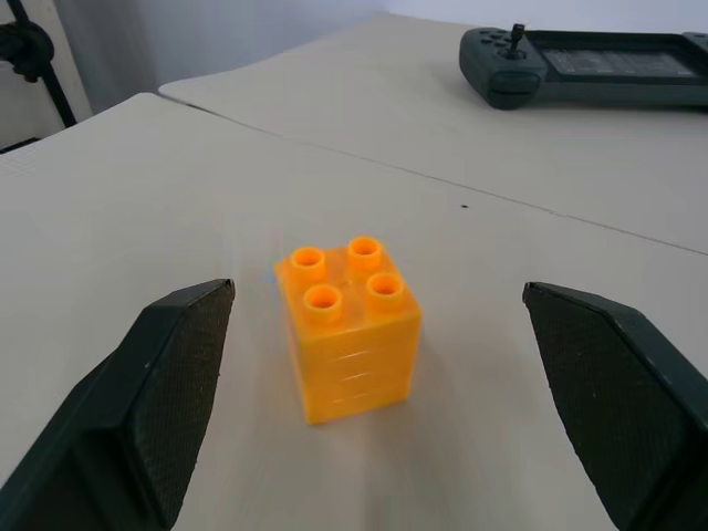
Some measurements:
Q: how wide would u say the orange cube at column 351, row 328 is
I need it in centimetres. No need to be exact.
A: Approximately 3 cm.
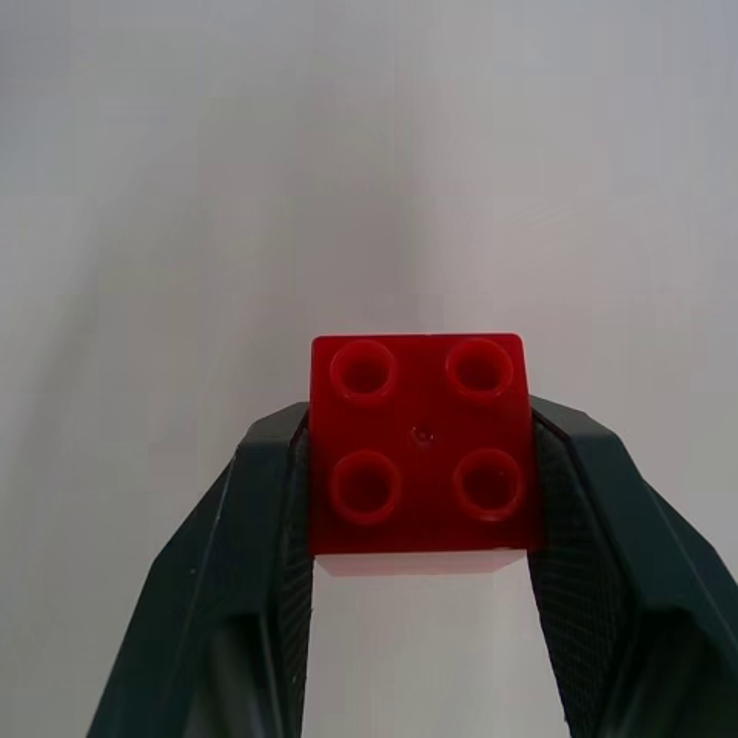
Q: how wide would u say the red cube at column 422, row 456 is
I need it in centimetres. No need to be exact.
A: Approximately 3 cm.
